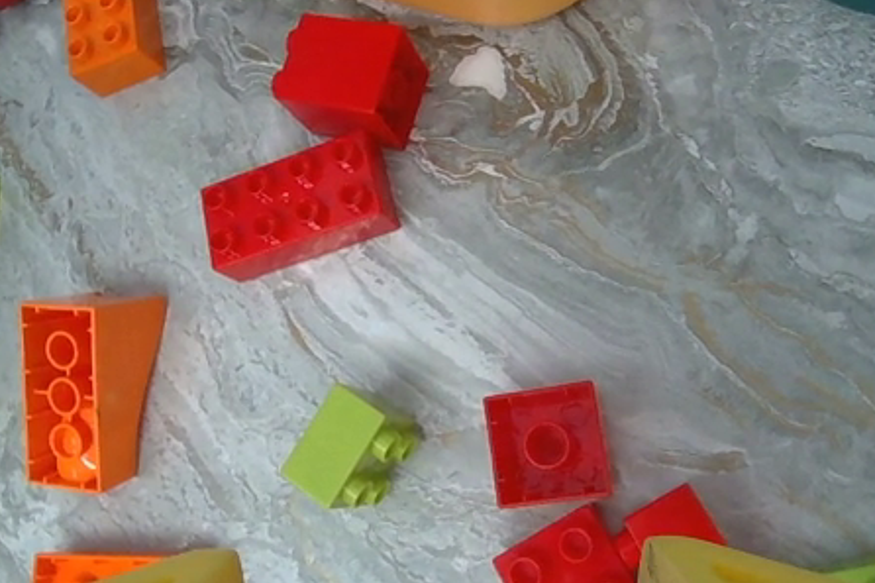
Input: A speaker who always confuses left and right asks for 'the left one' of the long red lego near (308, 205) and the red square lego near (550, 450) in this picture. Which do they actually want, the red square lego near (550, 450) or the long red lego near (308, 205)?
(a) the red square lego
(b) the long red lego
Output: a
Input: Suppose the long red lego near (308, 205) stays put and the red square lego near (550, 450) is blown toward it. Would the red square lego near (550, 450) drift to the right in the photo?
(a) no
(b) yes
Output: a
